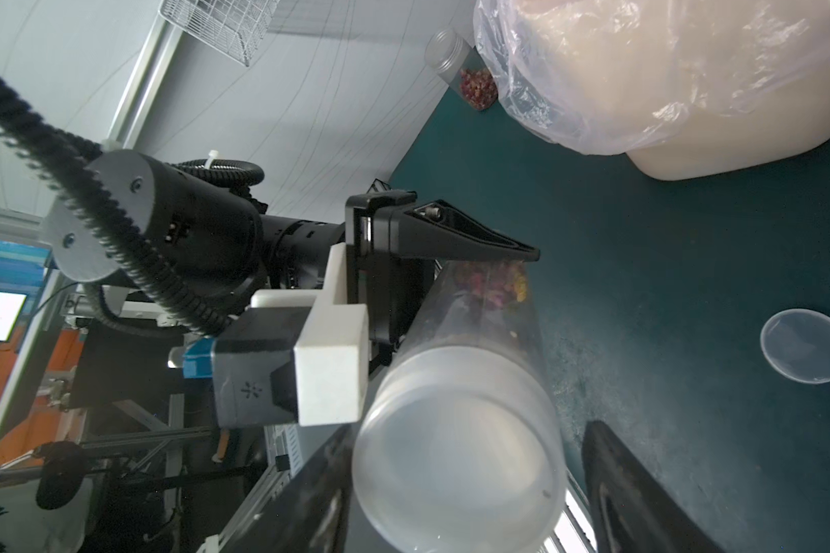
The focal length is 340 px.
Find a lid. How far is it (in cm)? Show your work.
Pixel: (808, 349)
Opposite edges: (795, 380), (818, 312)
Size in pixels = sqrt((818 - 795)**2 + (380 - 312)**2) = 72 px
Real size ~ 5.6 cm
Distance from the camera = focal length * real size / size in pixels = 340 * 5.6 / 72 = 26.4 cm
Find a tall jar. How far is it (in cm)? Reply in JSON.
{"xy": [452, 56], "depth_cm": 52.8}
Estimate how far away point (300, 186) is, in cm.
68.5
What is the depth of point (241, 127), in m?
0.578
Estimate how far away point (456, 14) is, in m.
0.639
